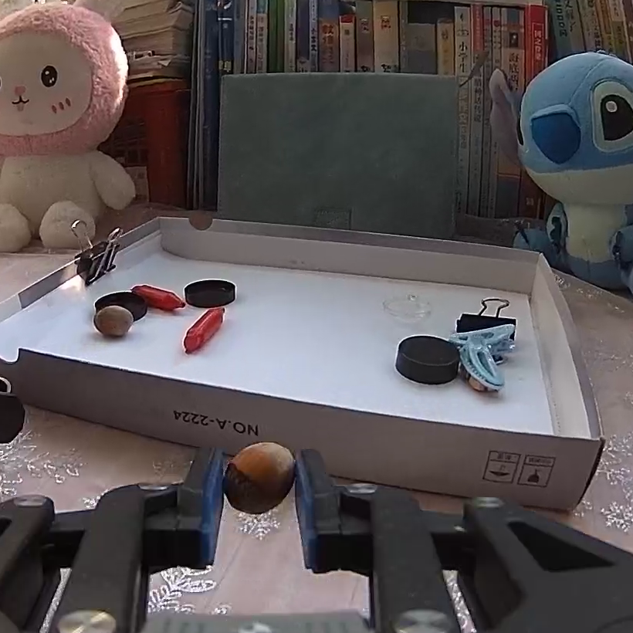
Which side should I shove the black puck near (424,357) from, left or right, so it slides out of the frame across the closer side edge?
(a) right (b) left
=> b
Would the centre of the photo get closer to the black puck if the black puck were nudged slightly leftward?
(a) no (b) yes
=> b
